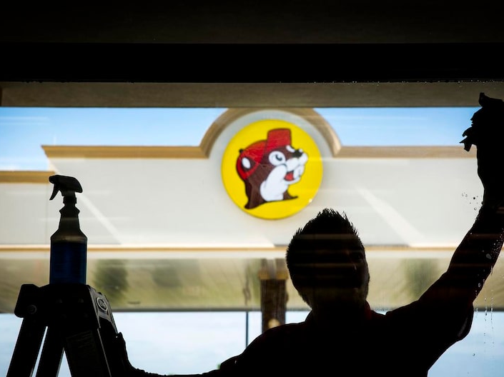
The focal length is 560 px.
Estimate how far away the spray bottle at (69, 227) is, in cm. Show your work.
Opposite edges: (68, 176), (67, 284)
Actual size: about 29.1 cm
Apparent size = sqrt((68 - 67)^2 + (284 - 176)^2) = 108 px
Depth = focal length * actual size / apparent size = 560 * 29.1 / 108 = 150.9 cm
